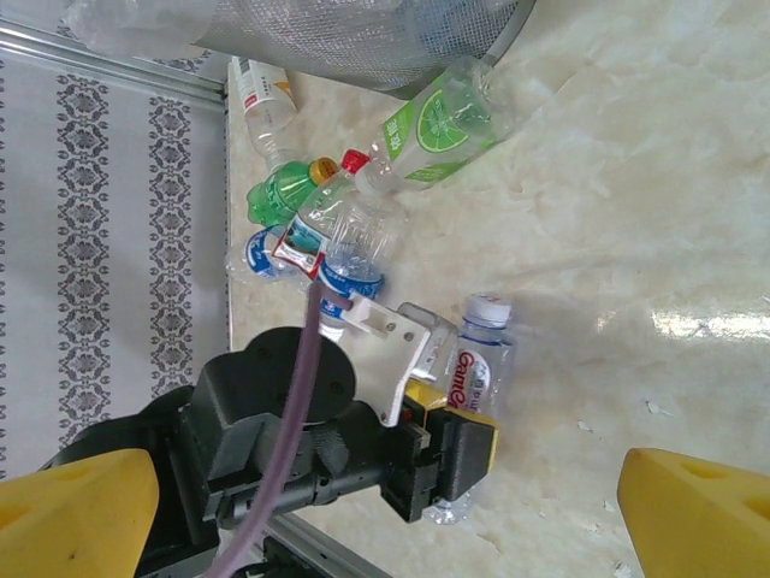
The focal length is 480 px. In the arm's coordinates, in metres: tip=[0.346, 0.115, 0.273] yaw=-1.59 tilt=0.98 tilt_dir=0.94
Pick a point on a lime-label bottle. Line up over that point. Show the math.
Lime-label bottle: pixel (439, 121)
Going straight down, the gripper lands at: (749, 368)
Gap right in the image ≈ -0.172 m
Gap up in the image ≈ 0.179 m
Image right, in the arm's axes = (cos(yaw), sin(yaw)) = (cos(-1.59), sin(-1.59)) = (-0.019, -1.000)
Image up, in the arm's axes = (-sin(yaw), cos(yaw)) = (1.000, -0.019)
Move = gap right · image right + gap up · image up = -0.172 · (-0.019, -1.000) + 0.179 · (1.000, -0.019) = (0.182, 0.169) m
Target = tip + move = (0.346, 0.115) + (0.182, 0.169) = (0.528, 0.284) m
Length of the move = √(0.182² + 0.169²) = 0.248 m
Already lined up (within 0.02 m)? 0.248 ≥ 0.02, so no
